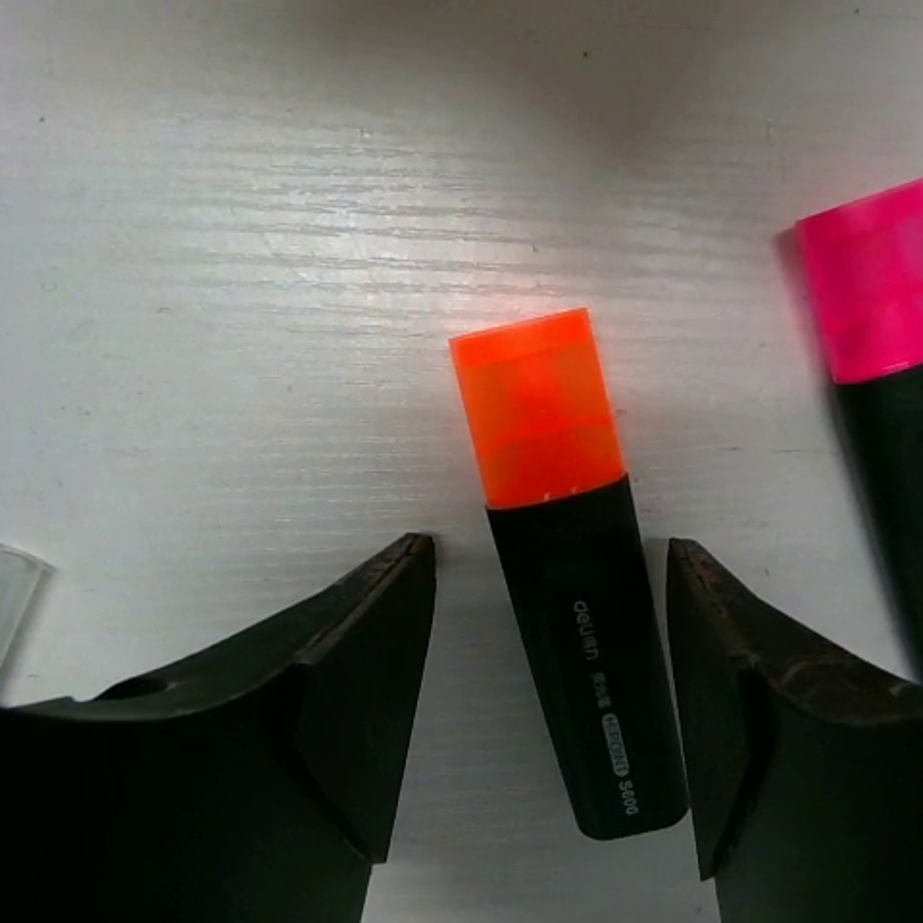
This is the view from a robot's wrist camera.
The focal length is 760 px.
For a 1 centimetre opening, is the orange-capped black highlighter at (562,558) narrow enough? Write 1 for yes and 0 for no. 0
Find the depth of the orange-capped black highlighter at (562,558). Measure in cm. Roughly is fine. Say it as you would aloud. Fourteen centimetres
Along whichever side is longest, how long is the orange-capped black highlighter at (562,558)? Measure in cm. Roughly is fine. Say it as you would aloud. Ten centimetres
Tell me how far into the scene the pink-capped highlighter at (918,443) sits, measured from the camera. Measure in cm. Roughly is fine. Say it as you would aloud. Fourteen centimetres
